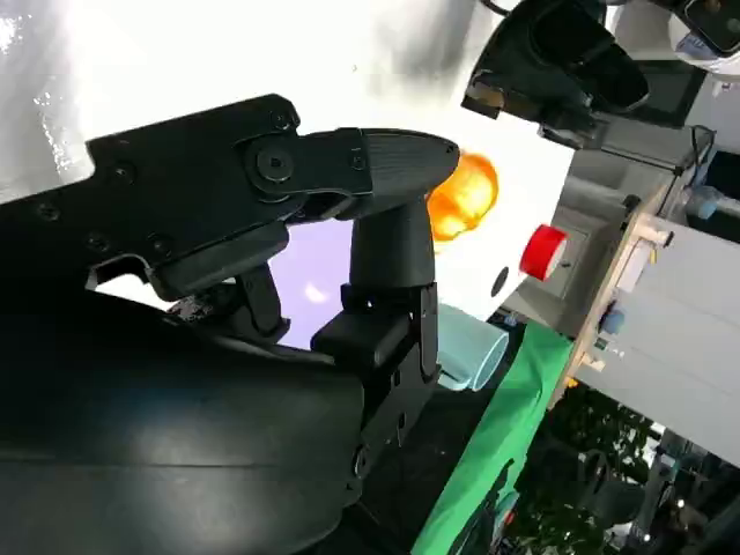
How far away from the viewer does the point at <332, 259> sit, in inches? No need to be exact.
Roughly 13 in from the viewpoint.
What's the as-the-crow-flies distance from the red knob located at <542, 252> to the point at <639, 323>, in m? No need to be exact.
It's about 1.87 m.
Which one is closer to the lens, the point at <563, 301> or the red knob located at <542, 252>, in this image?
It looks like the red knob located at <542, 252> is nearer.
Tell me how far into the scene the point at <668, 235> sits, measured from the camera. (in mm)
It's roughly 2031 mm from the lens.
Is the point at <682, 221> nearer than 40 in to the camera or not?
No
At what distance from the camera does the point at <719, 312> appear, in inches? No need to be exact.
Close to 83 in.
